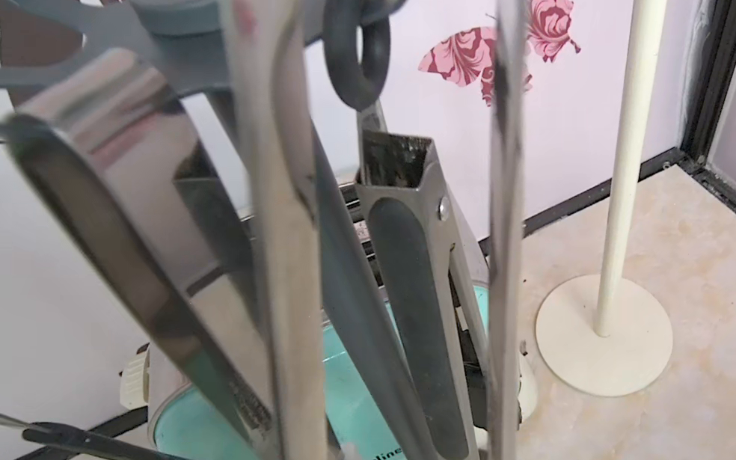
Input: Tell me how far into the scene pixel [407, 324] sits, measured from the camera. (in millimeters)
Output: 140
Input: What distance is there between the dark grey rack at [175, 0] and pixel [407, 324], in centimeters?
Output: 8.3
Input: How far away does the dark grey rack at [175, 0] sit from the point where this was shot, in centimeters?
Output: 10.3
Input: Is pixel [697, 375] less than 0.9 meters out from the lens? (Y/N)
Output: Y
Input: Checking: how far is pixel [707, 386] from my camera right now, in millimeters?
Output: 398
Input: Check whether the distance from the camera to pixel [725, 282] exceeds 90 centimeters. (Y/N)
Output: N
